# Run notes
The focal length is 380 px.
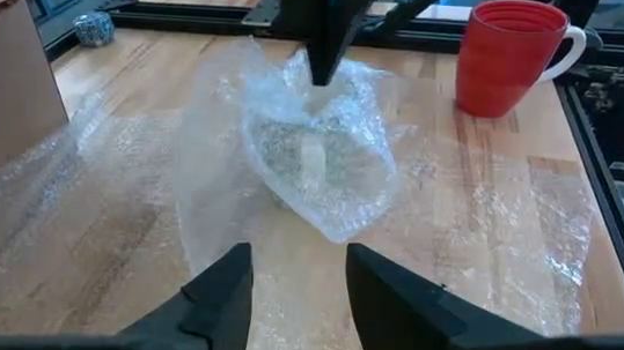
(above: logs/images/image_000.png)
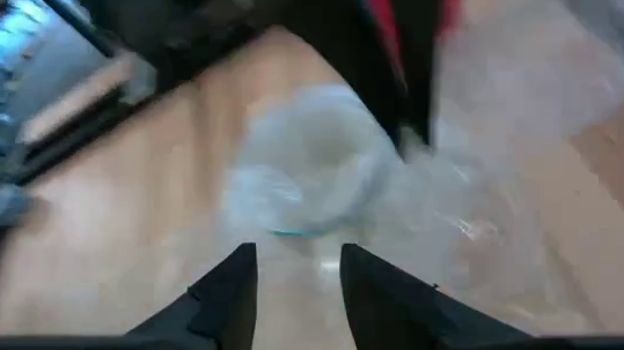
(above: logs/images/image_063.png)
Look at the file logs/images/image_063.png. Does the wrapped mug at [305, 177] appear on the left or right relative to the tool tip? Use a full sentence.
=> Relative to the end effector, the wrapped mug at [305, 177] falls on the right.
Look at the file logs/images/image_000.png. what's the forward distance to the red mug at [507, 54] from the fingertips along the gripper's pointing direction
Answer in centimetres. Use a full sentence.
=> In the gripper's forward direction, the gap from the tips to the red mug at [507, 54] measures 30.0 centimetres.
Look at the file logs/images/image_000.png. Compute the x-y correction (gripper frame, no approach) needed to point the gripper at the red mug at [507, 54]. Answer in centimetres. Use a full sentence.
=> The end effector points straight at the red mug at [507, 54] after shifting 22.7 centimetres right and 6.4 centimetres up.
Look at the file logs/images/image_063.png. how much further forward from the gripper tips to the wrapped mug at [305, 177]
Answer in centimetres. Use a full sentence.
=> The forward distance from the fingertips along the gripper's pointing direction to the wrapped mug at [305, 177] is 22.4 centimetres.
